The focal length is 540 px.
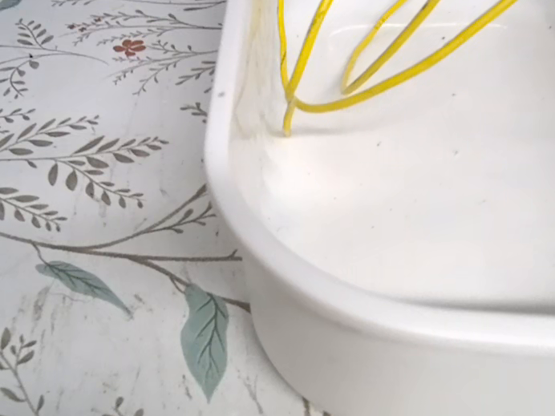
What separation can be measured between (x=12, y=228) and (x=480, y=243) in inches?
6.54

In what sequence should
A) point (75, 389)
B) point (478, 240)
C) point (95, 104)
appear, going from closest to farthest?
point (75, 389) < point (478, 240) < point (95, 104)

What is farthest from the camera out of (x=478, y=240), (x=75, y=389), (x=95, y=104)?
(x=95, y=104)

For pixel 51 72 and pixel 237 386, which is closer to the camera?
pixel 237 386

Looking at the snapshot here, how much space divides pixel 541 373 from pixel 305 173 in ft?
0.402

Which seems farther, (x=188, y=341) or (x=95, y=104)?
(x=95, y=104)

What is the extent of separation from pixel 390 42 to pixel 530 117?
2.78 inches

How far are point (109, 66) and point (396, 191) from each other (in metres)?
0.151

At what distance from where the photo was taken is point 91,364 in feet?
0.511

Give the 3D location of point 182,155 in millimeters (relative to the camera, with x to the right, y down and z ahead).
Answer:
(-39, -18, 224)

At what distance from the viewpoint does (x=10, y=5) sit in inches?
12.25

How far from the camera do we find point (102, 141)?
230 millimetres

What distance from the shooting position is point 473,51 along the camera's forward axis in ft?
0.870

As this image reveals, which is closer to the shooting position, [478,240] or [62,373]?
[62,373]

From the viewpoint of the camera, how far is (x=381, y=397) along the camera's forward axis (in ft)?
0.407

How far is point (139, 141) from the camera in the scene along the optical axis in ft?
0.755

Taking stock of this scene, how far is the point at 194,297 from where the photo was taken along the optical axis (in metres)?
0.174

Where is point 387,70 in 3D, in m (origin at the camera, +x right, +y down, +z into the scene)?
(0.047, -0.053, 0.256)

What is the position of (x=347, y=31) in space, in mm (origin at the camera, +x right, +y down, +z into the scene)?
(31, -74, 275)

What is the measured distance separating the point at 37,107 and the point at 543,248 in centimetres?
21.1

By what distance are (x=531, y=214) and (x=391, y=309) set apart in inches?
4.91

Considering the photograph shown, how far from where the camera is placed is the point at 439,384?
110mm

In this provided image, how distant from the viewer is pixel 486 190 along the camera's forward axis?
0.676 ft
